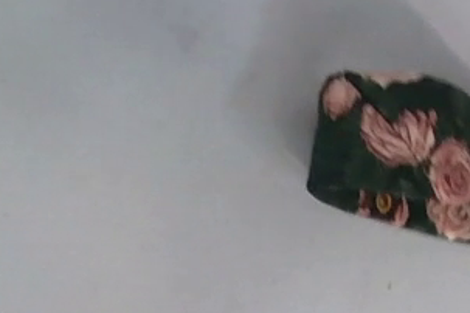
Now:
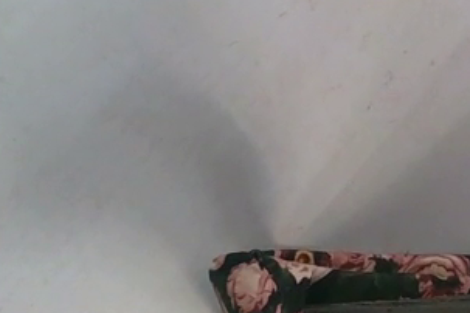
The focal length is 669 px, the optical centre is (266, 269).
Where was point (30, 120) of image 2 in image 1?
[35, 239]
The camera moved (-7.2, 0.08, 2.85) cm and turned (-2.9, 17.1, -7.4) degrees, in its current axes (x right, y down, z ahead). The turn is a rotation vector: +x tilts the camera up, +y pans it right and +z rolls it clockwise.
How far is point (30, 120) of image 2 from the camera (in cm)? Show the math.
Same point in image 1: (35, 239)
Lens distortion: small
Corrected for the turn = (35, 239) rotated by (2.9, -17.1, 7.4) degrees = (-214, 148)
Disparity in x = -214 - 30 = -244 px
Pixels from centre = -214 - 266 = -480 px
Depth = (focal length * move right - pixels from centre * move ahead) / disparity = (669 * (-7.2) - (-480) * 2.85) / (-244) = (-4816.8 - (-1368)) / (-244) = -3448.8 / (-244) = 14.1 cm
